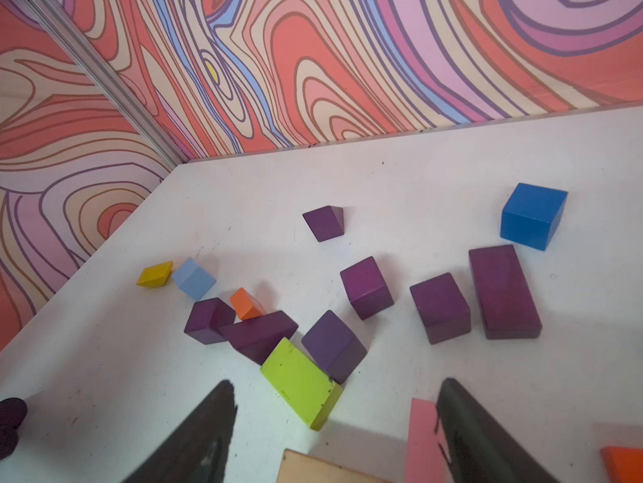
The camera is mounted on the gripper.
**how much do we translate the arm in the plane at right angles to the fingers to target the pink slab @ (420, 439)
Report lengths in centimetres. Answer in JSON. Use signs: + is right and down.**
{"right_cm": 4.3, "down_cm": 5.8}

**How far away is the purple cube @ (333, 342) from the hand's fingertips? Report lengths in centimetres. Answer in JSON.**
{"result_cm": 9.3}

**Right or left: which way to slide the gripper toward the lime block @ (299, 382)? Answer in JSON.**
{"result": "left"}

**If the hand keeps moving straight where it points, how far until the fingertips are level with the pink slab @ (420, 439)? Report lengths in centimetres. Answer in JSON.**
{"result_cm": 1.9}

